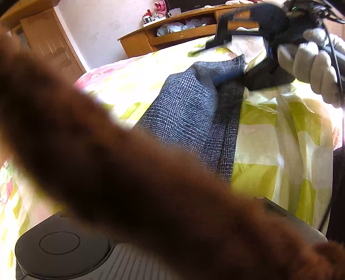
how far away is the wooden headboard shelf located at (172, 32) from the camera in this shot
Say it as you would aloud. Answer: One hundred three centimetres.
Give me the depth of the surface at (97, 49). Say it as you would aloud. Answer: Two hundred six centimetres.
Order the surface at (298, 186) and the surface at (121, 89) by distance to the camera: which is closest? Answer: The surface at (298, 186).
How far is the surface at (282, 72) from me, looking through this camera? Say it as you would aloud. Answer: Sixteen centimetres.
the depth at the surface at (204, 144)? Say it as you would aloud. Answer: Sixteen centimetres.
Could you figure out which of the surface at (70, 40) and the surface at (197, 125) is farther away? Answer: The surface at (70, 40).
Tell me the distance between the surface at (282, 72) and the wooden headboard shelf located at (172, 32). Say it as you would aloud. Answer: One hundred twenty-one centimetres.
